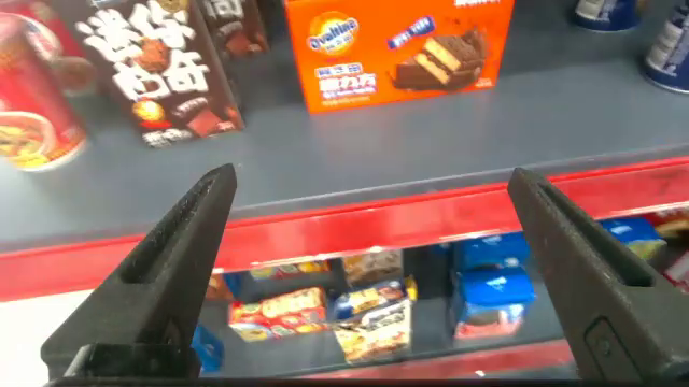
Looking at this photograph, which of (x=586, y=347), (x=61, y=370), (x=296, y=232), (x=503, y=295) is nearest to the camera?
(x=61, y=370)

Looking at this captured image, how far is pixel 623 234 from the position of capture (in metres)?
0.54

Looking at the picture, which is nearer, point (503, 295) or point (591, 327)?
point (591, 327)

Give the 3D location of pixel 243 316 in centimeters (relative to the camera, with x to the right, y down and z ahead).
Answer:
(-16.3, 19.1, 56.1)

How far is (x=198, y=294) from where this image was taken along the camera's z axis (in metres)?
0.09

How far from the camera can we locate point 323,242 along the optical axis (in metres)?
0.26

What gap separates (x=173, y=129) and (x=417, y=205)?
0.706 ft

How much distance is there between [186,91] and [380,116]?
162mm

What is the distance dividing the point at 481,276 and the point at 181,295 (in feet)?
1.71

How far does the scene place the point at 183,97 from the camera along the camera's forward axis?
0.943 feet

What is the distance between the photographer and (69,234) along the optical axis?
25.8cm

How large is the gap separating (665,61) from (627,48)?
2.65 inches

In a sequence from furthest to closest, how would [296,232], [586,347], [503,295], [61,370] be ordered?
1. [503,295]
2. [296,232]
3. [586,347]
4. [61,370]

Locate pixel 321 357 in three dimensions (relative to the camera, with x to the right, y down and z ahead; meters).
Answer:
(-0.044, 0.273, 0.600)

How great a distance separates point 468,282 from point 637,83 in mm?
320

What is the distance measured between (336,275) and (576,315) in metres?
0.56

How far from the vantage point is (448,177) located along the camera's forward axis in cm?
26.3

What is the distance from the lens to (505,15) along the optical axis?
284mm

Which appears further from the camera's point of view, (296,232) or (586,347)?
(296,232)

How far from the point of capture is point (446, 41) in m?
0.29

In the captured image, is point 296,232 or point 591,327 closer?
point 591,327

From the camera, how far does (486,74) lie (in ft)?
1.07

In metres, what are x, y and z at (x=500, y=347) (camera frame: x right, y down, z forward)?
(0.251, 0.252, 0.589)
